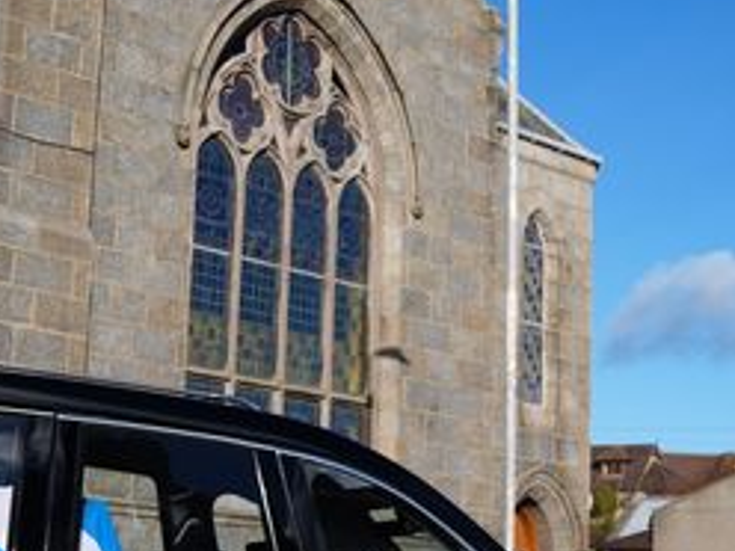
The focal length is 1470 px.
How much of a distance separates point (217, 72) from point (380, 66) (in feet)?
8.36

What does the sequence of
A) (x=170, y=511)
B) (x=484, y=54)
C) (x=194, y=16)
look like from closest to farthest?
(x=170, y=511)
(x=194, y=16)
(x=484, y=54)

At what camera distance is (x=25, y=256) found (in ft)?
46.1

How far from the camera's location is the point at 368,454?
6.07 m

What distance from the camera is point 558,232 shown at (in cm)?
2274

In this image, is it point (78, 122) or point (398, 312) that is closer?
point (78, 122)

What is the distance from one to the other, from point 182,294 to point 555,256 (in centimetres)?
826

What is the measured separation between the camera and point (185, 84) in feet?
53.7

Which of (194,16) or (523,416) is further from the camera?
(523,416)

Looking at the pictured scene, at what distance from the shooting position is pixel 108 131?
15402 mm

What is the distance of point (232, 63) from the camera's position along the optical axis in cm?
1747

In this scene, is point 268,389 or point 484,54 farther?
point 484,54

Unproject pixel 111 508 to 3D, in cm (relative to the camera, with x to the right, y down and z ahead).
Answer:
(-96, 88, 548)

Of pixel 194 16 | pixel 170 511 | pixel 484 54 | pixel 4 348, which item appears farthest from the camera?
pixel 484 54

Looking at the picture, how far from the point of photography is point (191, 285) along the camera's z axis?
16391 mm

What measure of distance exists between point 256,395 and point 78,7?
491 centimetres

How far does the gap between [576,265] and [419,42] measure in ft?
16.2

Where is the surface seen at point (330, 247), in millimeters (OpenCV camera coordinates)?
(-471, -343, 18264)

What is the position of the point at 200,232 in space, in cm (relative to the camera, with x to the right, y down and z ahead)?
(-189, -49, 1668)

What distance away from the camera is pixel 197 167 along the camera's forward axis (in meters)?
16.6

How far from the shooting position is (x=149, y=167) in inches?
622

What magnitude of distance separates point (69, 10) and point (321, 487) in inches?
399

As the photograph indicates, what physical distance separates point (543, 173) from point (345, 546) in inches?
671
